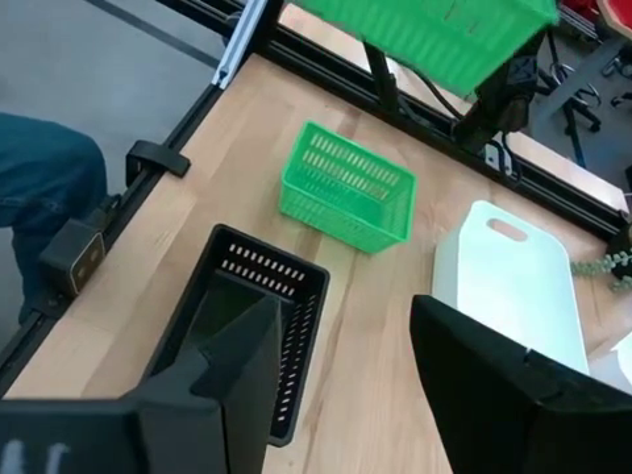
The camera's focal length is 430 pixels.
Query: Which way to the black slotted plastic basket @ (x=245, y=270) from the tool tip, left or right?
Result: Left.
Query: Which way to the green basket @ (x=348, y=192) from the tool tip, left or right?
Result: Right.
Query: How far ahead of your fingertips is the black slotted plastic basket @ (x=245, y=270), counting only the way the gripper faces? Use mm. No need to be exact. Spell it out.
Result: Two hundred sixty-seven millimetres.
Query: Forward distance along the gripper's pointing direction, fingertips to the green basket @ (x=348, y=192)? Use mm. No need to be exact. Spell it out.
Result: Four hundred twenty-two millimetres.
